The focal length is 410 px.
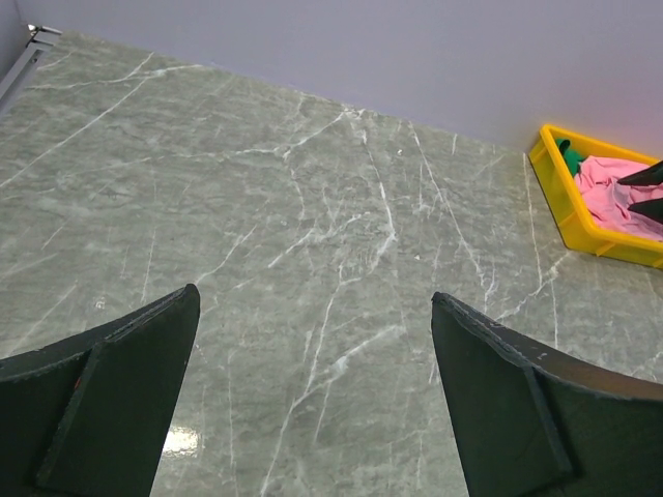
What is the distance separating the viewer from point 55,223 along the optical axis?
1.310 ft

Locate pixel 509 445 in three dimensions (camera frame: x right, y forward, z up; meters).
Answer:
(0.038, 0.085, -0.041)

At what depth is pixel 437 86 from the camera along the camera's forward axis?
2.156 feet

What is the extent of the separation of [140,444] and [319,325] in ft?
1.072

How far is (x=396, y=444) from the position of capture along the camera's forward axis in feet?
1.259

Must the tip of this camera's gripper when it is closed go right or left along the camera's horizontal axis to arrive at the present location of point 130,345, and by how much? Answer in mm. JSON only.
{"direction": "left", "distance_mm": 43}

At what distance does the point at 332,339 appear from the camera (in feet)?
1.391

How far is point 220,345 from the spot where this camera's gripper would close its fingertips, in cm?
26.4

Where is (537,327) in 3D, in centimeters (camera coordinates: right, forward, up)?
(27.0, 52.4, -10.0)

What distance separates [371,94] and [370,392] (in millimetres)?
477

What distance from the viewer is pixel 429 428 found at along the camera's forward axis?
0.403 metres

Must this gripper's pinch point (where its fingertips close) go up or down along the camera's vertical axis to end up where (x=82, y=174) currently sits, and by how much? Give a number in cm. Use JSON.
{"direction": "up", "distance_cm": 10.2}

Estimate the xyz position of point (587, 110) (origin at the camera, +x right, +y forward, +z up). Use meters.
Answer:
(0.452, 0.703, 0.247)

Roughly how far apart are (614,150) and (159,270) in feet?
2.704

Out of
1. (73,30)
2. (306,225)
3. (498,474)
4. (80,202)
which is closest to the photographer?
(498,474)

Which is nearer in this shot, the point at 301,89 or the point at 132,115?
the point at 132,115

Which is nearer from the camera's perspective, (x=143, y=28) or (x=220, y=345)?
(x=220, y=345)

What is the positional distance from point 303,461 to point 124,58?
566 millimetres

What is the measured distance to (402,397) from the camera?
0.413 meters

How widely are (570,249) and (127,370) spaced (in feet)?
2.279

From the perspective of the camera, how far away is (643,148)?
777mm

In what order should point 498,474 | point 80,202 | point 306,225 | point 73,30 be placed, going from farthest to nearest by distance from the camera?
point 73,30 → point 306,225 → point 80,202 → point 498,474

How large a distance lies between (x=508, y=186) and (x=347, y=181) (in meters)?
0.301

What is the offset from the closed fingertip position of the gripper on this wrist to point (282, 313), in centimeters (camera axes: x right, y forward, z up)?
(-4.4, 27.4, -4.7)

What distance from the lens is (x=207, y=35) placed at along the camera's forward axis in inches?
22.90

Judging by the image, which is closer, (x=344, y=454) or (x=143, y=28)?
(x=344, y=454)

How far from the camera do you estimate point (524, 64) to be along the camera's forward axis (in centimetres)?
63.1
